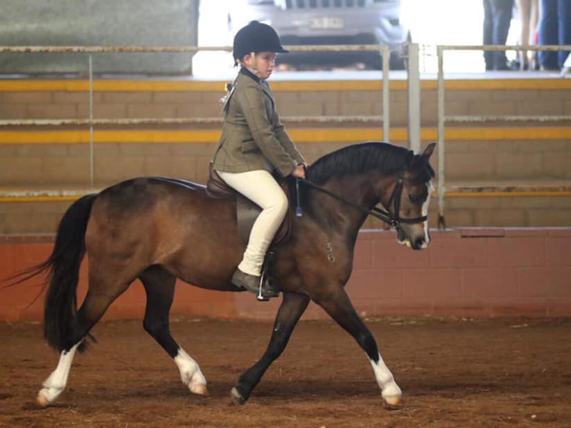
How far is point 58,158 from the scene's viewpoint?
72.0 feet

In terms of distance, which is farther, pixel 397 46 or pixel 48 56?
pixel 397 46

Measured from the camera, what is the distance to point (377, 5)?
93.7 ft

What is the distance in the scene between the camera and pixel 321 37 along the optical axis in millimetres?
28285

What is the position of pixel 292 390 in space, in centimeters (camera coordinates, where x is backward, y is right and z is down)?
(-1239, 4, 108)

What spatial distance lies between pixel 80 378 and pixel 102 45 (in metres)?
11.9

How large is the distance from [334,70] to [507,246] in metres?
13.0

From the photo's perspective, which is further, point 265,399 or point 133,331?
point 133,331

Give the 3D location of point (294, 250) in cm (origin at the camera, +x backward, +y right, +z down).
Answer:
(-1168, 5, 21)

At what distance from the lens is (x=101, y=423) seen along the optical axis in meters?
10.5

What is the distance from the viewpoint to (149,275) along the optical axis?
12.5 m

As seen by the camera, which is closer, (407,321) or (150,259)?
(150,259)

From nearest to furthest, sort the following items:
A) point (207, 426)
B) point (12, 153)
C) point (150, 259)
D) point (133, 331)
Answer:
point (207, 426) < point (150, 259) < point (133, 331) < point (12, 153)

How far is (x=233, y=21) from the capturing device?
94.9ft

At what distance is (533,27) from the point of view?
27914 millimetres

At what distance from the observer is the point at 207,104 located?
23432mm

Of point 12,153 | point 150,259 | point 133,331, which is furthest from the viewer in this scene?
point 12,153

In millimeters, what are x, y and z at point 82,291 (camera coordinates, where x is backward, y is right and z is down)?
(-18051, -1813, 697)

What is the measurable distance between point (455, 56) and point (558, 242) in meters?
14.1

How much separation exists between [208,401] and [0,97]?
473 inches

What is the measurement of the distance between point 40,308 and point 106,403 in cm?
682

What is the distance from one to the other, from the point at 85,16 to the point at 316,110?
10.7ft

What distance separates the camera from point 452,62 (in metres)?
33.5
